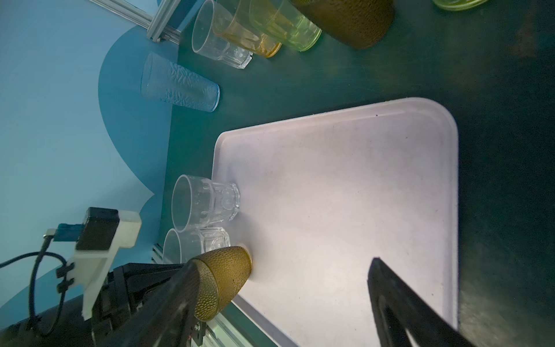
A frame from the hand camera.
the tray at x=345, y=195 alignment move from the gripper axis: Right by 3.0 inches / down by 1.6 inches.
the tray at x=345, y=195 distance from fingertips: 5.6 inches.
